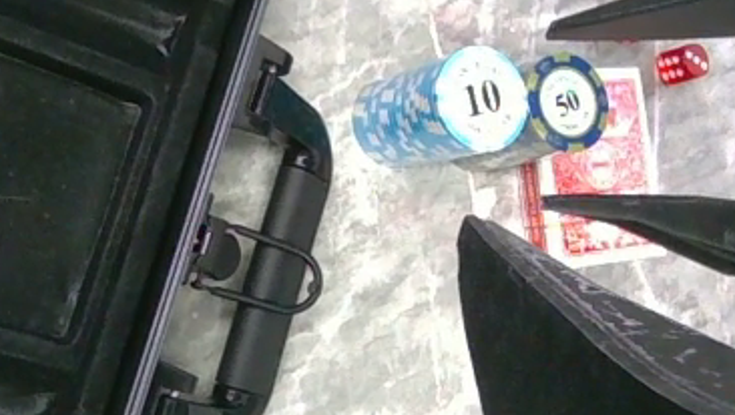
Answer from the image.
### How far does the point at [155, 139] sit from the point at [89, 137]? In meters, please.
About 0.030 m

### Along the viewing direction, how far away is the point at [17, 189]? In meters, please.
About 0.303 m

### distance camera the point at [617, 207]
In meters, please.
About 0.335 m

### Estimate the true distance between the point at [617, 207] and the point at [412, 315]. In meters, please.
About 0.101 m

